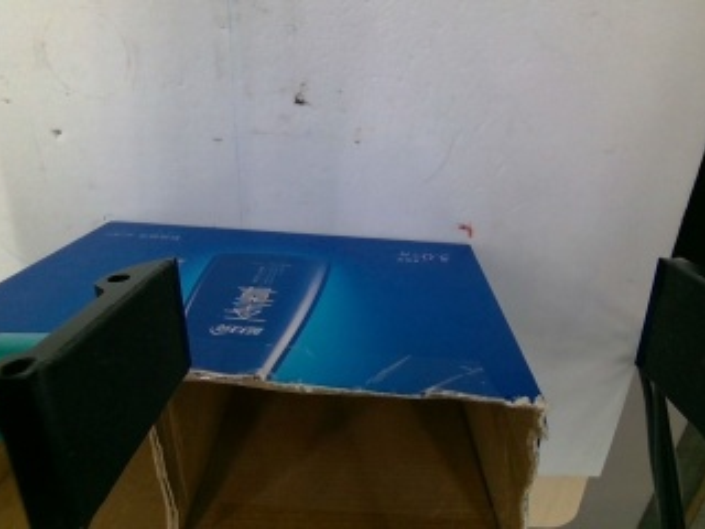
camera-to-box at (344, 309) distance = 230 mm
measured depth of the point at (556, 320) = 348 mm
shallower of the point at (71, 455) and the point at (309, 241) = the point at (71, 455)
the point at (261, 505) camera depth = 239 mm
